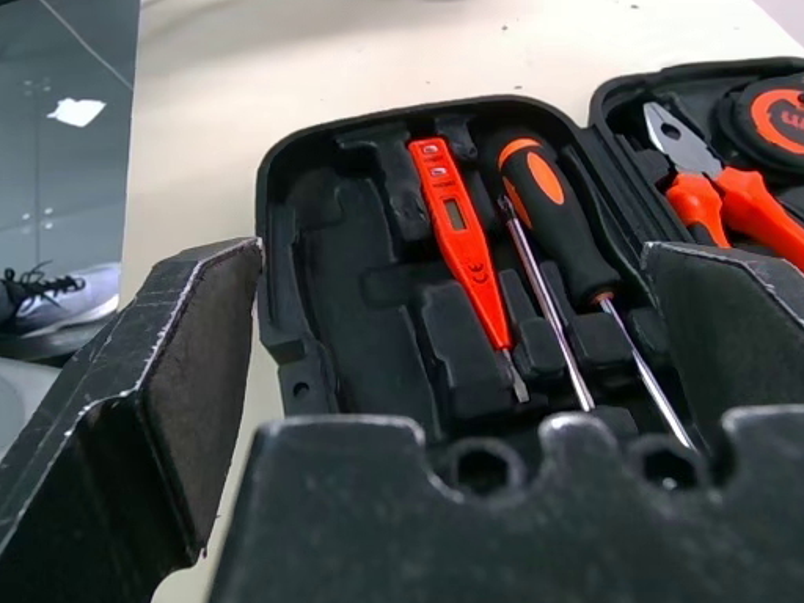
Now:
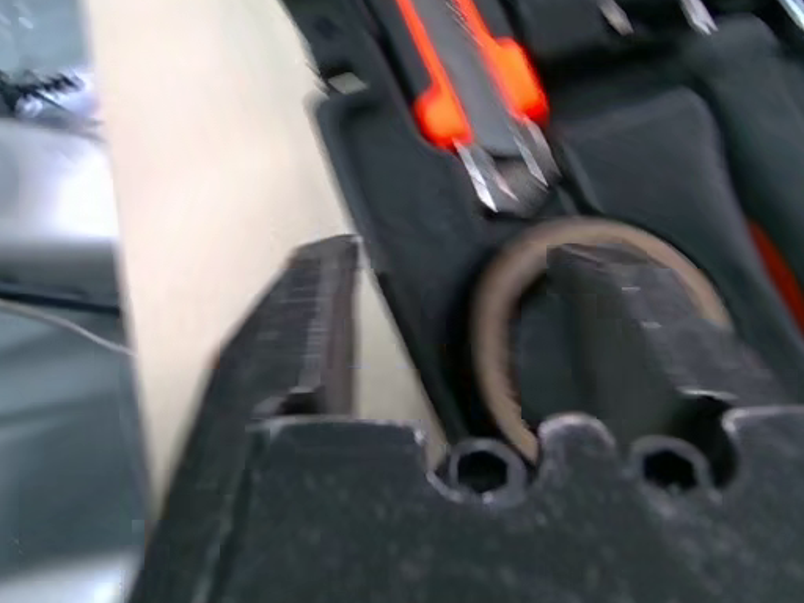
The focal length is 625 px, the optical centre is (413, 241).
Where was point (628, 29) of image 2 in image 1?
[526, 397]
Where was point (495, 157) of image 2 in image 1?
hidden
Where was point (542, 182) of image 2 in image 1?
hidden
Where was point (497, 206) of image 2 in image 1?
hidden
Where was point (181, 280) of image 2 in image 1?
hidden
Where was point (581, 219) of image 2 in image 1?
hidden
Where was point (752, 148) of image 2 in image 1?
hidden
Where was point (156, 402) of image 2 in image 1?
out of view
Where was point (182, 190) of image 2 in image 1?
hidden
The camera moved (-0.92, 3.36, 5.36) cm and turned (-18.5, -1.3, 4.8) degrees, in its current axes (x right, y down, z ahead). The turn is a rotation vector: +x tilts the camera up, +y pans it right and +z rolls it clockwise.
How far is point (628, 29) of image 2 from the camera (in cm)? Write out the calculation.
Same point in image 1: (526, 397)
Lens distortion: small
With the camera's turn undone = (526, 397) rotated by (18.5, 1.3, -4.8) degrees = (542, 182)
Disparity in y = 182 - 29 = 153 px
Pixels from centre = 182 - 241 = -59 px
Depth = (focal length * move down - pixels from centre * move ahead) / disparity = (625 * 3.36 - (-59) * 5.36) / 153 = (2100 - (-316.24)) / 153 = 2416.24 / 153 = 15.8 cm
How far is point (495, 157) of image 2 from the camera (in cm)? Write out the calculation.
Same point in image 1: hidden, so can't triangulate
Estimated depth ~ 14.1 cm
